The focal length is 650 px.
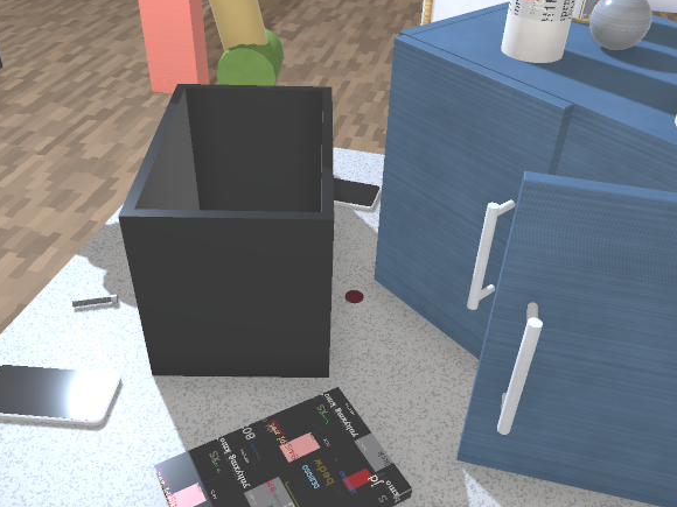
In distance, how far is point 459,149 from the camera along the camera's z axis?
0.66 metres

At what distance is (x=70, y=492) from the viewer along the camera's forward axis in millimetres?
617

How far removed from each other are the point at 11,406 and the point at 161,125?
1.133 ft

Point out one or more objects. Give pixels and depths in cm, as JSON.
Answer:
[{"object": "ball", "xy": [620, 19], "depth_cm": 62.0}, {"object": "phone", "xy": [47, 395], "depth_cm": 69.6}]

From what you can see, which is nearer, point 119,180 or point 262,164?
point 262,164

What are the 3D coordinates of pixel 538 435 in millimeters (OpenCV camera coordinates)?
(185, 169, 605)

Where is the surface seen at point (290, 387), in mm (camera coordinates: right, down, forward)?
(-54, 150, 727)

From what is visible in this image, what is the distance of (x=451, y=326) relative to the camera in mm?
782

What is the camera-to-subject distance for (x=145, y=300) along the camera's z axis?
0.66 metres

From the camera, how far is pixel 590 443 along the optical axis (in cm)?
59.5

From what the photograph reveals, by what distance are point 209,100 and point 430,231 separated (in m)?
0.34

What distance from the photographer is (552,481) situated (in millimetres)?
640

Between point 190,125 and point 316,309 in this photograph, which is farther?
point 190,125

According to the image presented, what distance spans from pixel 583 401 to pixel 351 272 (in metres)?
0.39

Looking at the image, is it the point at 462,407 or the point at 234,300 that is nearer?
the point at 234,300

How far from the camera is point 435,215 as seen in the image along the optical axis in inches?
28.61

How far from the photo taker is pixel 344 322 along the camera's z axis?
31.96 inches

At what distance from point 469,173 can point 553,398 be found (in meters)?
0.23
